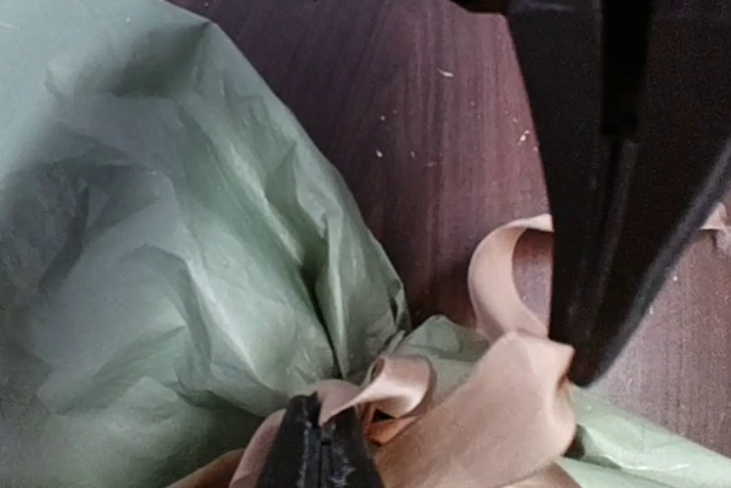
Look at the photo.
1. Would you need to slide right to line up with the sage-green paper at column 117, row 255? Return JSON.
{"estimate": false}
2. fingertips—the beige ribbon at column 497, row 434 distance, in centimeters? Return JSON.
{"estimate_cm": 3.9}
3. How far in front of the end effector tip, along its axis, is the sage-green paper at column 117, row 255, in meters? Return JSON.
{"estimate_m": 0.031}
